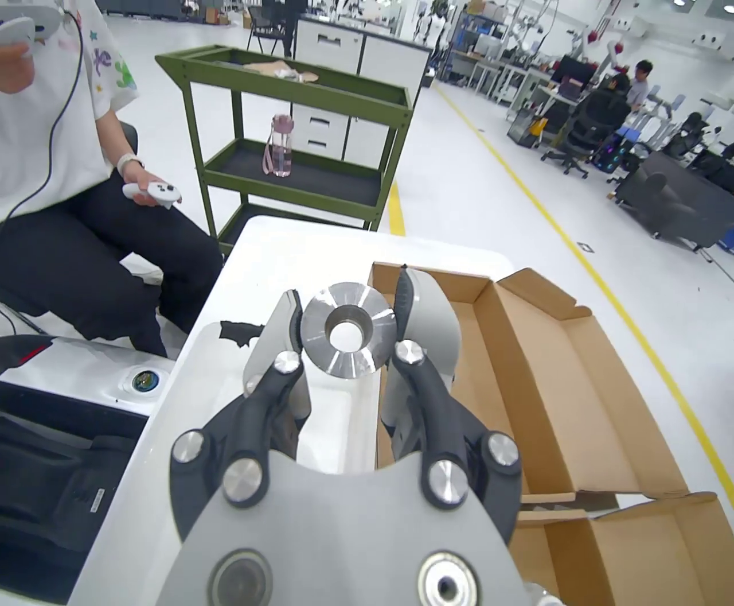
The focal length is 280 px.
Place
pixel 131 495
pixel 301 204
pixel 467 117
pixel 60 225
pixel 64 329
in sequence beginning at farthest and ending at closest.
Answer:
pixel 467 117 > pixel 301 204 > pixel 64 329 > pixel 60 225 > pixel 131 495

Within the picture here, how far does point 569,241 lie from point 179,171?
9.100ft

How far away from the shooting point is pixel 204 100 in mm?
2526

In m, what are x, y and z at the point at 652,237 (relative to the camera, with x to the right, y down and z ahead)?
(2.774, -0.512, 2.394)

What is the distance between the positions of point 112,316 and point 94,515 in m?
0.37

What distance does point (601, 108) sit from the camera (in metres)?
2.96

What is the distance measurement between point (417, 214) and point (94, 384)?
1.79m

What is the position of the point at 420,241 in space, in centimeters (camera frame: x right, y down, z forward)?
(13.2, -11.1, 61.1)

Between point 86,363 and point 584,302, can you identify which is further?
point 584,302

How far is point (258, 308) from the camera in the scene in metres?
0.43

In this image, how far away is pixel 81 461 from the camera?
0.50 meters

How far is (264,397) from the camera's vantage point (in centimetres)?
7.7

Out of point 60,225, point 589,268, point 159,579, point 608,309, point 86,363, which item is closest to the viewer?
point 159,579

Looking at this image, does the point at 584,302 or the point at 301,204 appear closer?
the point at 301,204

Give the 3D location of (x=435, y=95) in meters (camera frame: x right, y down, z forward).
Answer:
(1.315, -3.427, 4.653)

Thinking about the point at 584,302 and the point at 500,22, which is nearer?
the point at 584,302

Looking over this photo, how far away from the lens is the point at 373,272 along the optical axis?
0.45 m

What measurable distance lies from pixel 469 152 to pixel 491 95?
3125 mm

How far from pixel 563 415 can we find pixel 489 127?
15.380 ft

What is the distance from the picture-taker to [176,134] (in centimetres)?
199.5

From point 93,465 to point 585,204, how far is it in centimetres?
367.3

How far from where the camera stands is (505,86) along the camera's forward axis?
4.55m

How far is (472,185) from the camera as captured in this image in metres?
2.36
